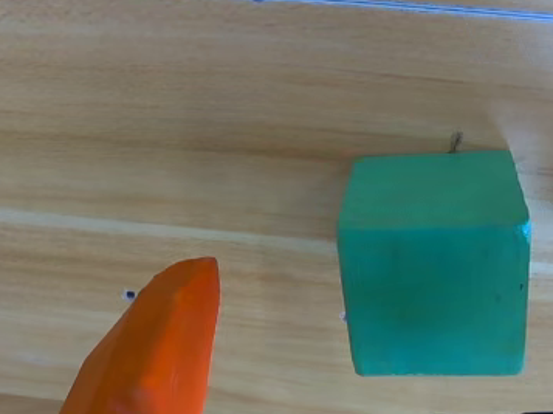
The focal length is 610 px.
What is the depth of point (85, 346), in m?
0.205
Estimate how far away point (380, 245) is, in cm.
12.8
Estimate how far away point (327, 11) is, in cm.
14.4
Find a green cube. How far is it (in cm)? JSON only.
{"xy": [436, 262], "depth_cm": 12.8}
